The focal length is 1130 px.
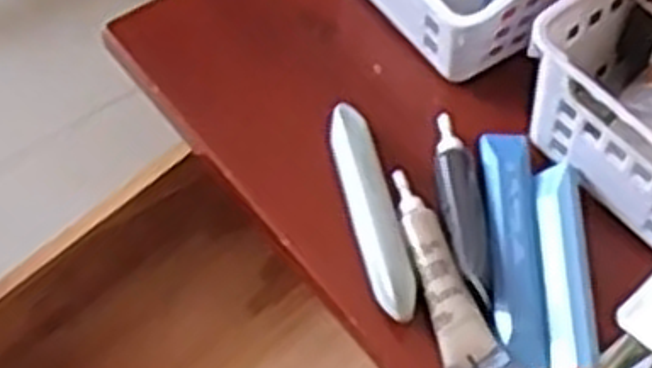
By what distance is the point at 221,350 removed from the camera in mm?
638

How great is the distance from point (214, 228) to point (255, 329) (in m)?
0.070

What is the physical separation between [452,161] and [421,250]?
0.172 feet

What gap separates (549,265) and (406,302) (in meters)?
0.068

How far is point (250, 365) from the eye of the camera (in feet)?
2.079

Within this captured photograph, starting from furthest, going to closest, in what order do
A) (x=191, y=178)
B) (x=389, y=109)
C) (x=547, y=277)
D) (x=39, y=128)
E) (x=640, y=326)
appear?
(x=39, y=128) > (x=191, y=178) > (x=389, y=109) > (x=547, y=277) > (x=640, y=326)

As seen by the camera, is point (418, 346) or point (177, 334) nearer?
point (418, 346)

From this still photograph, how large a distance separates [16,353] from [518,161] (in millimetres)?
313

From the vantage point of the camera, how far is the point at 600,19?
1.783ft

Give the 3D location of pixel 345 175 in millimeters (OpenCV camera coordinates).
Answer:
(9, -4, 543)

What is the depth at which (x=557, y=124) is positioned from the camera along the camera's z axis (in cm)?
53.3

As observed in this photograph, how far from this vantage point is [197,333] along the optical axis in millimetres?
643

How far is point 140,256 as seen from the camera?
677 mm

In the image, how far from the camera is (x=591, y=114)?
0.517 meters

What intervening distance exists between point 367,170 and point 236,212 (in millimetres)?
158

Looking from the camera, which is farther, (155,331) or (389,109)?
(155,331)

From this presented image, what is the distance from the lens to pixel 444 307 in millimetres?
498

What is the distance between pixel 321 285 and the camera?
0.523 m

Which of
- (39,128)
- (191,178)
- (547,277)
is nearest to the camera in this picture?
(547,277)

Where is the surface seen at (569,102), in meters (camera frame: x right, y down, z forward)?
(0.111, -0.037, 0.518)

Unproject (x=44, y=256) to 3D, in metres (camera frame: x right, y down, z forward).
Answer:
(-0.152, 0.039, 0.608)

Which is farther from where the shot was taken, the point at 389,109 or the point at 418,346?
the point at 389,109

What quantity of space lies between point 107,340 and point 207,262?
74 millimetres
